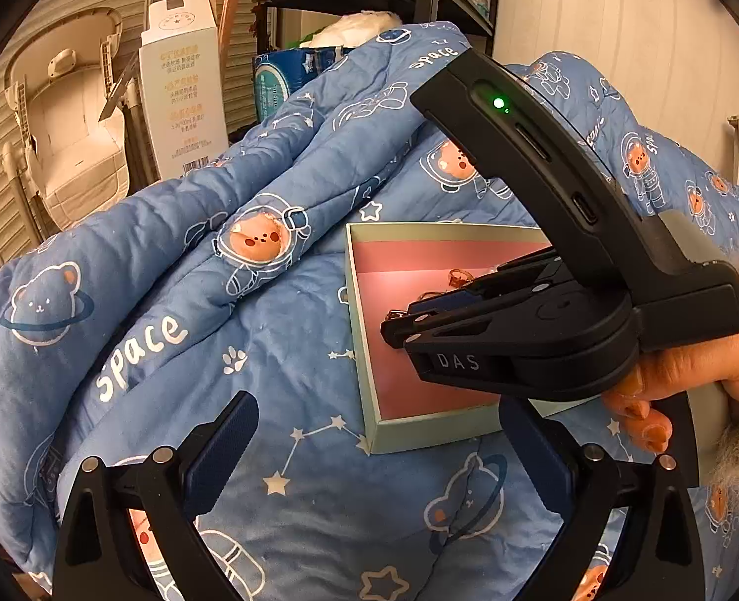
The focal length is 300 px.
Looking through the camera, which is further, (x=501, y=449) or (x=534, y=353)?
(x=501, y=449)

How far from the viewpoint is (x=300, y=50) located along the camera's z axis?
0.321 m

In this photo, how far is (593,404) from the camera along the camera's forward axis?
168 mm

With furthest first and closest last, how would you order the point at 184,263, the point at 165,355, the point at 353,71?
the point at 353,71, the point at 184,263, the point at 165,355

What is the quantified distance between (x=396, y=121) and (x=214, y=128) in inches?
11.54

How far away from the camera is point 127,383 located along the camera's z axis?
13.0cm

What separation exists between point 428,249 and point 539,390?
18.6cm

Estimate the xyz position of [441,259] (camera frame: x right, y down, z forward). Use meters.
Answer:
(0.062, -0.035, 0.254)

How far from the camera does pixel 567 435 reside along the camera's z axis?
70 millimetres

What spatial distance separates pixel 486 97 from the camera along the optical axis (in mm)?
64

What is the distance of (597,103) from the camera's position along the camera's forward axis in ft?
0.847

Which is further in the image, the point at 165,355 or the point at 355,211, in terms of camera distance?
the point at 355,211

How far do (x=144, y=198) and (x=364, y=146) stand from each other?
181 mm

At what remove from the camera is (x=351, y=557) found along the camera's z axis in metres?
0.104

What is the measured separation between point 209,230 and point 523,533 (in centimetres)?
28.3

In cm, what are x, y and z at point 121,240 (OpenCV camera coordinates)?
(-15.0, -3.6, 13.5)

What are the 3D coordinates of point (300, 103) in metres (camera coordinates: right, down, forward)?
(-0.084, -0.234, 0.298)

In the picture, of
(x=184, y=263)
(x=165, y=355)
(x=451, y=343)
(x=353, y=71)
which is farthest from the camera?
(x=353, y=71)

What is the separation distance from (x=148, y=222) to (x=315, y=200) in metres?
0.126

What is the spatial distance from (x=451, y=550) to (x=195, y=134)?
0.524 m

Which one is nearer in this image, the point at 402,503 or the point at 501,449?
the point at 402,503

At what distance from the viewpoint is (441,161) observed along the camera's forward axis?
26.1 cm

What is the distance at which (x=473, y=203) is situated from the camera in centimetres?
29.2
